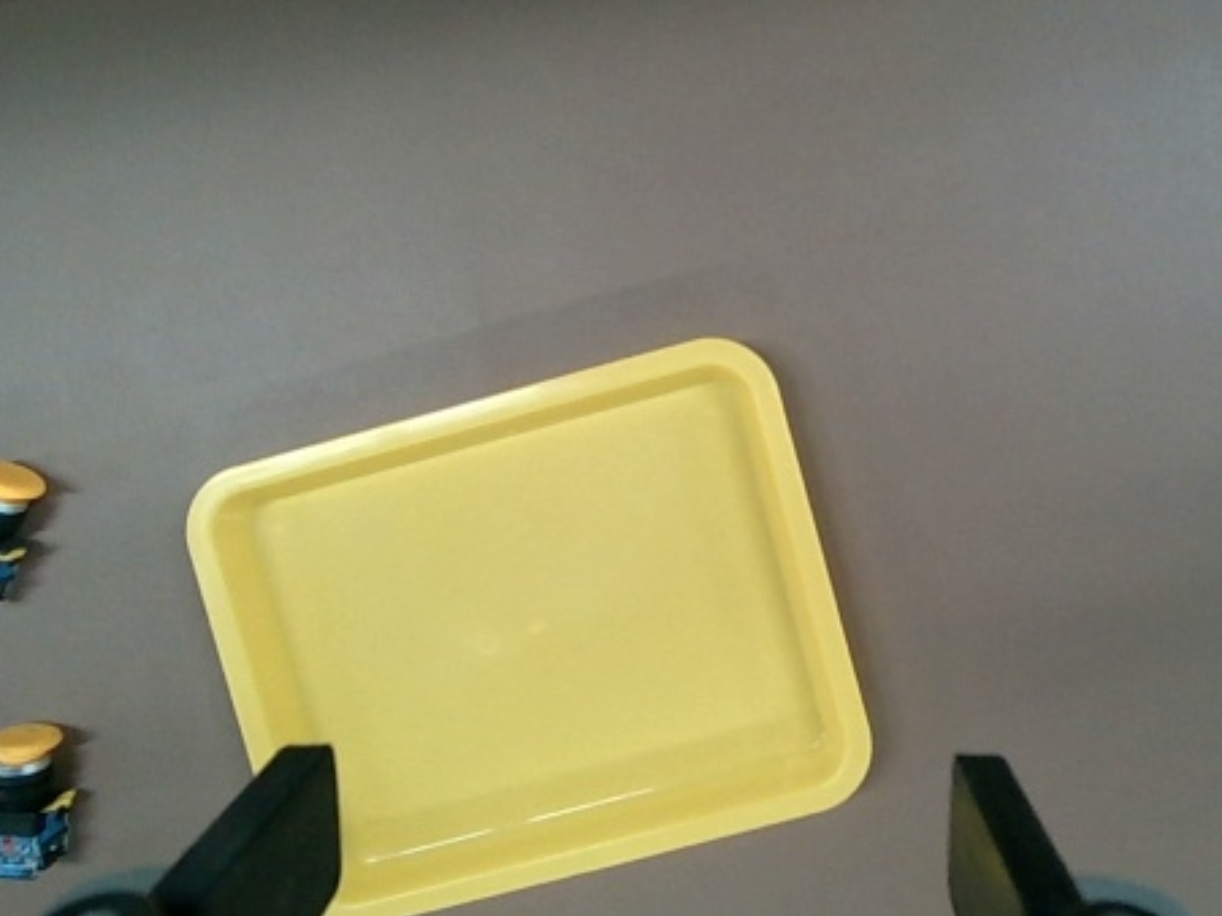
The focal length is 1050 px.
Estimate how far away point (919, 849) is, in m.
0.595
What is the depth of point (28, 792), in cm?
58.2
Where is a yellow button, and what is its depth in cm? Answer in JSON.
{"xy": [4, 483], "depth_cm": 57.5}
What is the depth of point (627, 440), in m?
0.592
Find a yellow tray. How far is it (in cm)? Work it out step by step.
Pixel: (545, 608)
Endpoints: (240, 715), (821, 558)
Span in the image = √((821 − 240)² + (715 − 558)²) = 602 px
Real span ≈ 33.1 cm
Depth = focal length × real span ÷ span in the image = 1050 × 33.1 ÷ 602 = 57.7 cm
